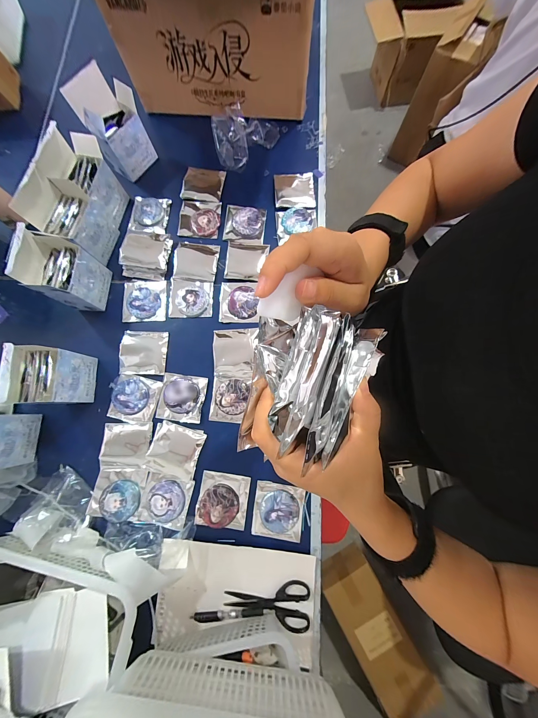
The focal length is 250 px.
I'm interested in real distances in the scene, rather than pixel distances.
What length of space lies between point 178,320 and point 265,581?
537 millimetres

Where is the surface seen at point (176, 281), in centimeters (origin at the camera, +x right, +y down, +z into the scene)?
(-21.2, -17.6, 56.7)

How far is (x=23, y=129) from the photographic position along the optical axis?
2.197 ft

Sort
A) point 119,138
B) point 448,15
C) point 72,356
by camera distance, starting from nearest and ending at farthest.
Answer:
point 72,356 < point 119,138 < point 448,15

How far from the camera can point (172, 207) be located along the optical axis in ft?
2.028

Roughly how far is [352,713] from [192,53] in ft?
6.623

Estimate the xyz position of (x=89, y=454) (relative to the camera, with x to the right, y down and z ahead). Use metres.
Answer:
(-0.369, 0.196, 0.509)

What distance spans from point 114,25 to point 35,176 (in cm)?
36.9

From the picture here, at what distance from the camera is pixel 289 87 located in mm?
614

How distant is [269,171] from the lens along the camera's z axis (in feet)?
2.026

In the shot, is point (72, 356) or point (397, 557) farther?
point (72, 356)

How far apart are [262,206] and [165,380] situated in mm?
470

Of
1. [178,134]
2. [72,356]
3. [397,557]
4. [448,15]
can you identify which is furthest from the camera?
[448,15]

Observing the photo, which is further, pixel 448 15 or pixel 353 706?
pixel 448 15

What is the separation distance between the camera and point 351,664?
102.1cm

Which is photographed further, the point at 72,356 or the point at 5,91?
the point at 5,91

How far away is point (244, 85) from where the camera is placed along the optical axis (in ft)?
1.911

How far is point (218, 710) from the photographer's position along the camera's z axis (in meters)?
0.276

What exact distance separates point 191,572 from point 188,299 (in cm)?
53.6

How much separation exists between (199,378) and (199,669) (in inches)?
16.90

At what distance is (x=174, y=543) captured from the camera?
0.457 m

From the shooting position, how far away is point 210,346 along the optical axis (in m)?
0.536

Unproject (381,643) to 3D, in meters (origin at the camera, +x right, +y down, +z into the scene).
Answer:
(0.421, 1.060, 0.924)
